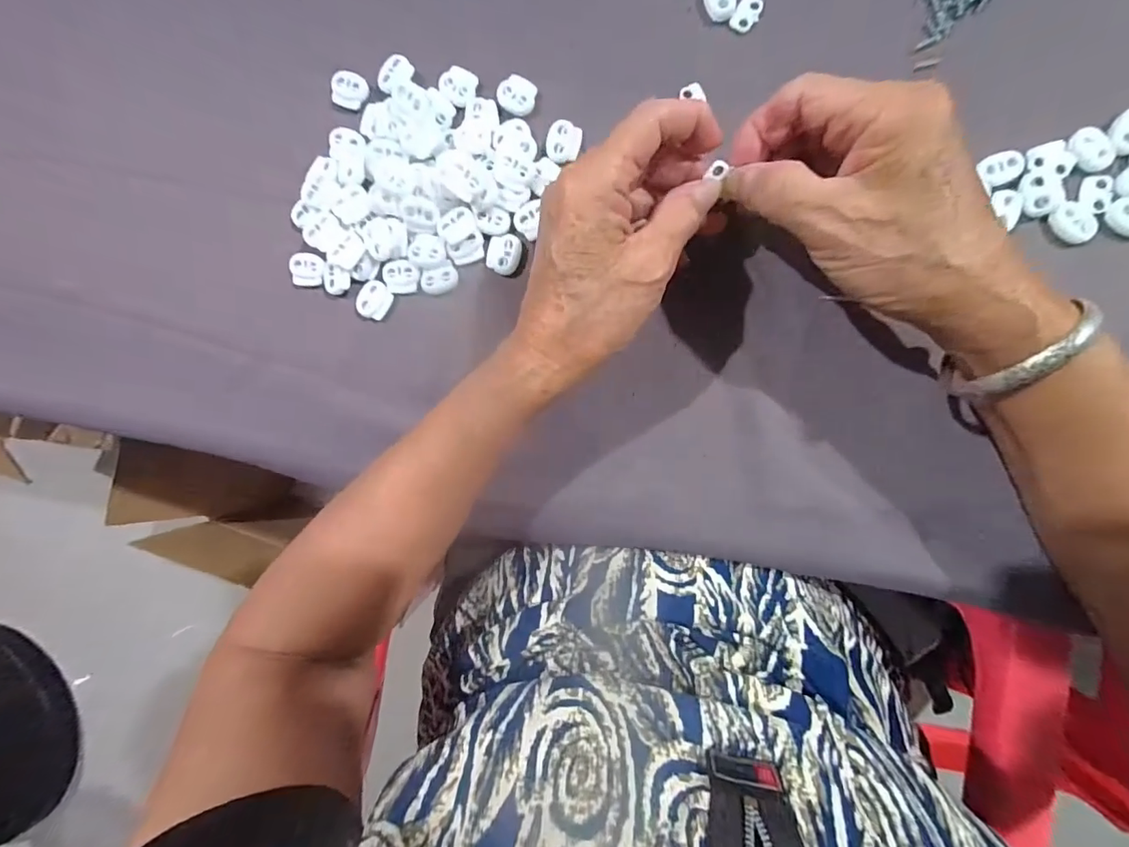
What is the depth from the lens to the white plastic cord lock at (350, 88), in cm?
28.4
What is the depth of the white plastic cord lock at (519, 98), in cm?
27.2
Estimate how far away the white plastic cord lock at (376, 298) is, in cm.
28.6
